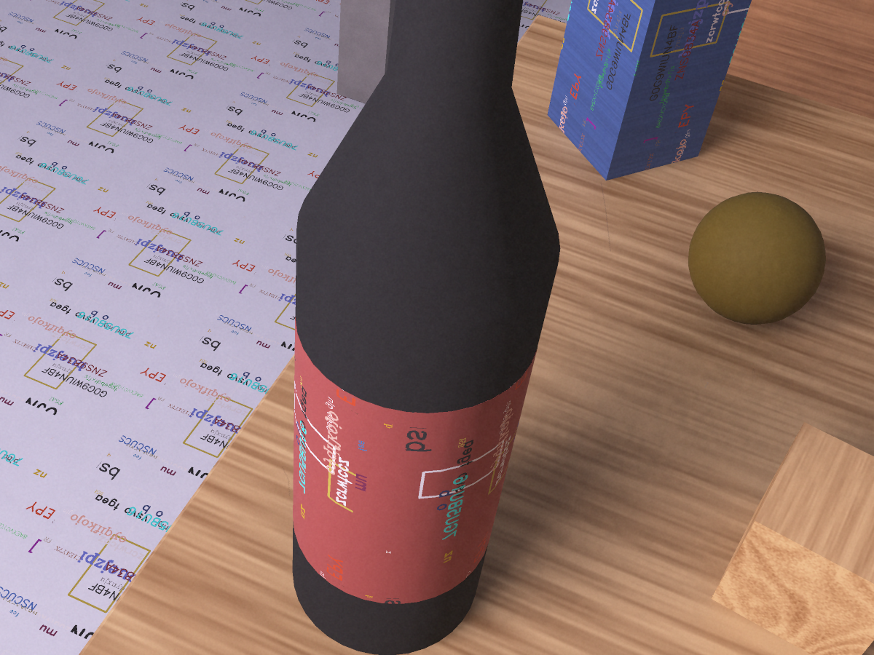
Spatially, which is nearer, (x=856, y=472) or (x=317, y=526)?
(x=317, y=526)

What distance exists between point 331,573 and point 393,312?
14.2 cm

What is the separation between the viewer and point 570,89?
25.51 inches

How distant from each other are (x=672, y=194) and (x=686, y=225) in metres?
0.027

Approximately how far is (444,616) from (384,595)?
3.6 centimetres

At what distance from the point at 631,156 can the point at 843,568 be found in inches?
11.78

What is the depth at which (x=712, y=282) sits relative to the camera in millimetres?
541

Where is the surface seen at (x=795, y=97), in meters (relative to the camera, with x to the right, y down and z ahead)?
(0.235, -0.150, 0.722)

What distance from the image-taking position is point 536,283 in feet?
0.990

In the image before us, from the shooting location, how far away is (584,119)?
2.112ft

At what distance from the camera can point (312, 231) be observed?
30.2 centimetres

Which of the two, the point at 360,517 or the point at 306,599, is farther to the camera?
the point at 306,599

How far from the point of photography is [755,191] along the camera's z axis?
650mm

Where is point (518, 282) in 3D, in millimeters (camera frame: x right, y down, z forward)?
(22, -12, 296)

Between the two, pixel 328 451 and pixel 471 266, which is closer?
pixel 471 266

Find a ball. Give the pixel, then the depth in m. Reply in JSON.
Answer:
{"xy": [757, 257], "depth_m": 0.525}

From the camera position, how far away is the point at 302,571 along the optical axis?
41.7 centimetres

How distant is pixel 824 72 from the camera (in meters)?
0.884
